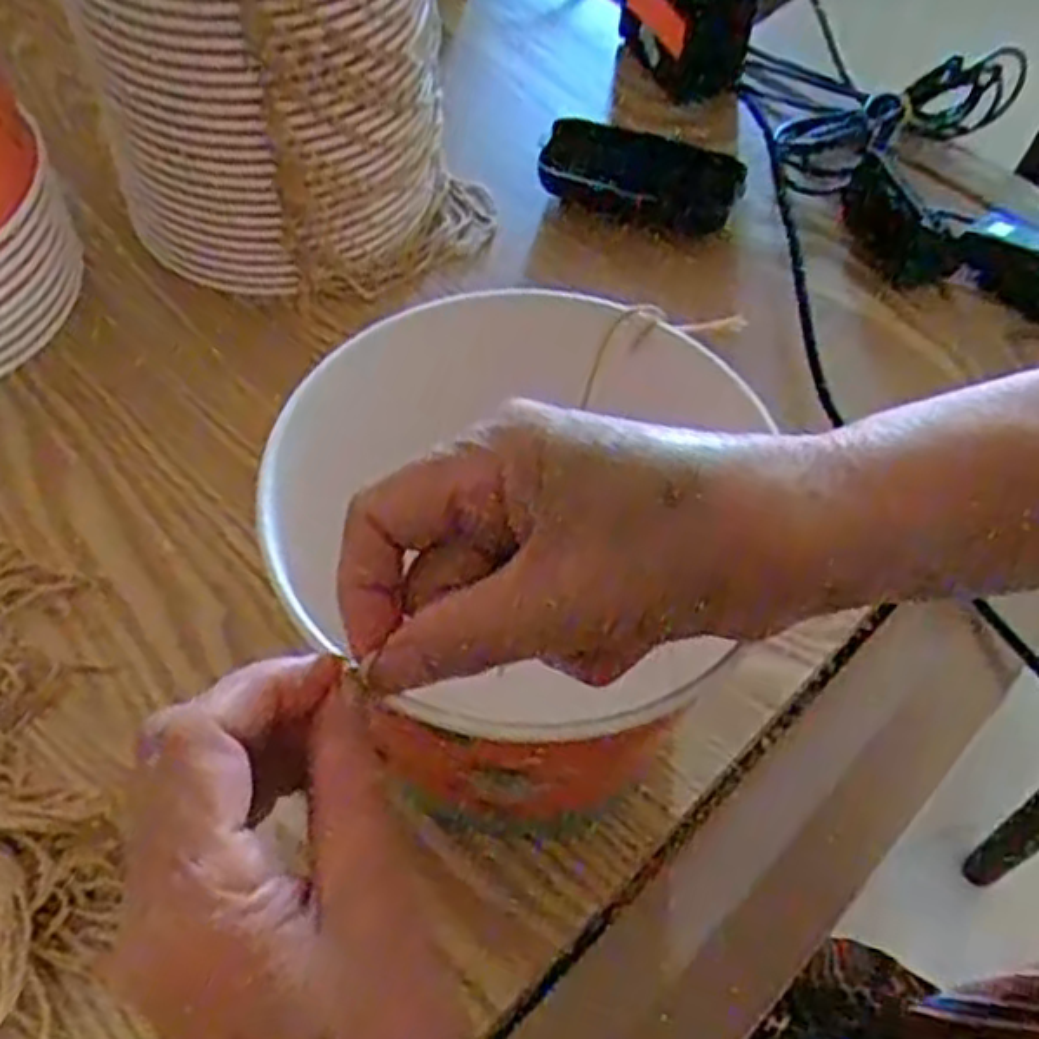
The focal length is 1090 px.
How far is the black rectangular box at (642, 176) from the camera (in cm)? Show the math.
Endpoints: (538, 154), (737, 200)
Real size ≈ 11.0 cm
Apparent size = √((737 − 538)² + (200 − 154)²) = 204 px
Distance from the camera = focal length × real size ÷ apparent size = 1090 × 11.0 ÷ 204 = 58.8 cm
